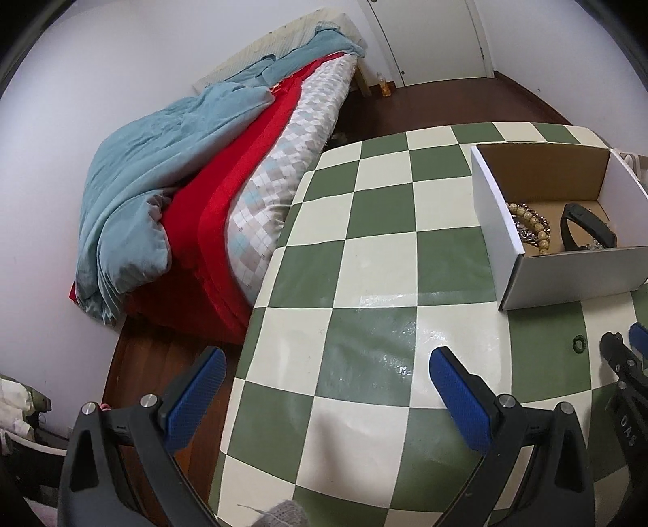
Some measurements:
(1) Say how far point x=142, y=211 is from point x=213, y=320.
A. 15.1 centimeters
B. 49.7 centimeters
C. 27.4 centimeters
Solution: C
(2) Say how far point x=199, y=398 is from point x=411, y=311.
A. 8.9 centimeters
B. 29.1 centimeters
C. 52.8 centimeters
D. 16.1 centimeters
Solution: D
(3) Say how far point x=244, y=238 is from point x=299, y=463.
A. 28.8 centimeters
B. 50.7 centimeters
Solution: A
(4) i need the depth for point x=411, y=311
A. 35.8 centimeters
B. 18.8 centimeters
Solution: B
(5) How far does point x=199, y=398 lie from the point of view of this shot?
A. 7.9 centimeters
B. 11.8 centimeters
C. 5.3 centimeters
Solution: A
